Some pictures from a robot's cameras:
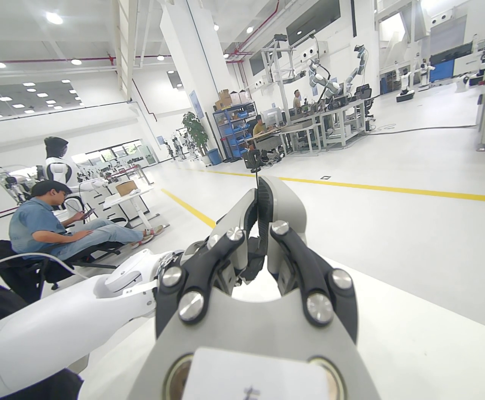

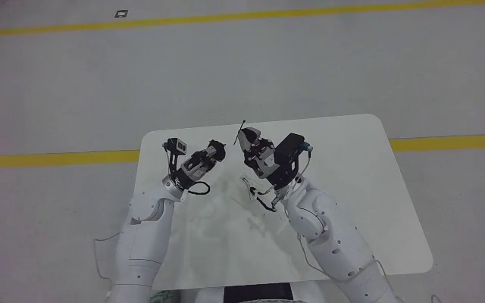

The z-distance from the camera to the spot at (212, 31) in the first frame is 4.53 metres.
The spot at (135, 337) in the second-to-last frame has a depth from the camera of 0.44 metres.
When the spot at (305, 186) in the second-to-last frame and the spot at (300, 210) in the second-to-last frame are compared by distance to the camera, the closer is the spot at (300, 210) in the second-to-last frame.
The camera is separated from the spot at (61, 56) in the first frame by 4.75 metres.
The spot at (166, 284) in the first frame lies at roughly 0.07 metres from the camera.
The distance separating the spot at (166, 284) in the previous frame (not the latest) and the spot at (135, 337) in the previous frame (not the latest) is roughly 0.59 metres.
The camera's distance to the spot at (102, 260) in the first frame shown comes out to 2.20 metres.
